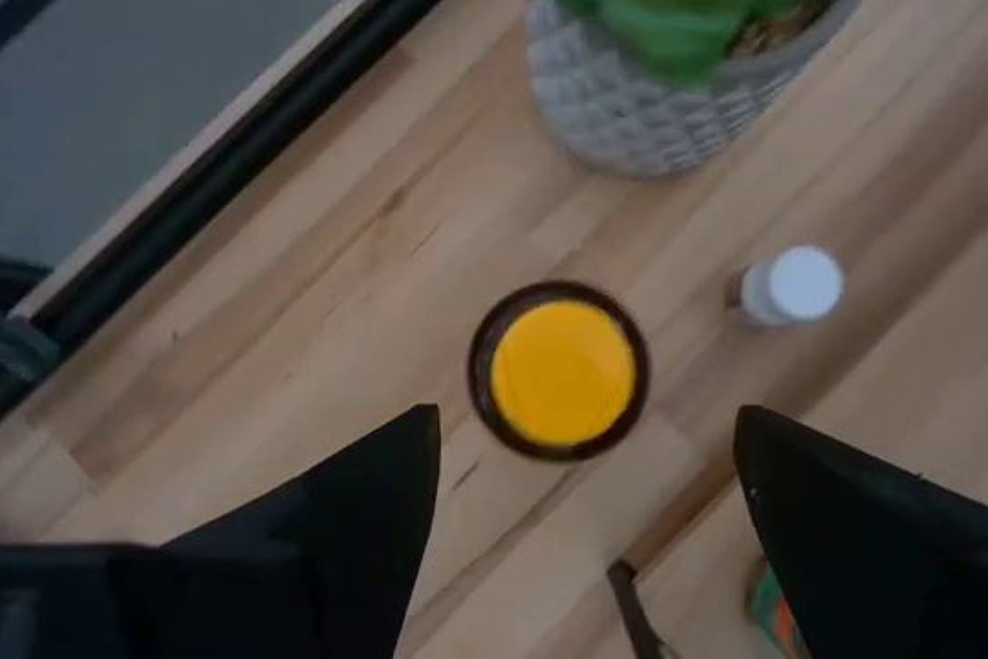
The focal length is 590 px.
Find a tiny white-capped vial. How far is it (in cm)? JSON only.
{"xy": [794, 288], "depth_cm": 26.6}
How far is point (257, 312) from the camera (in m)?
0.328
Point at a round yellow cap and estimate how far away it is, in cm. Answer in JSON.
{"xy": [558, 372], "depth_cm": 19.4}
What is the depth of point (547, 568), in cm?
32.5
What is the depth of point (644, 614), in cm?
28.0
